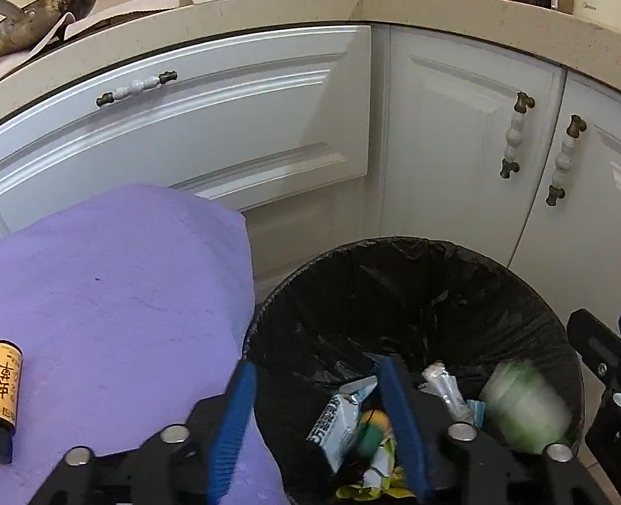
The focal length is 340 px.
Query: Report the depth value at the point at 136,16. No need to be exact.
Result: 15 inches
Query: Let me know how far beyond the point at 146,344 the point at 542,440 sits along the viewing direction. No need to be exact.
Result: 1 inch
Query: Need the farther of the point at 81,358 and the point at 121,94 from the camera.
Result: The point at 121,94
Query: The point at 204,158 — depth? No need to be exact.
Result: 20 inches
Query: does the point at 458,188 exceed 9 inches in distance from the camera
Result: Yes
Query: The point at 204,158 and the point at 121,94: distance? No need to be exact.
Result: 7 inches
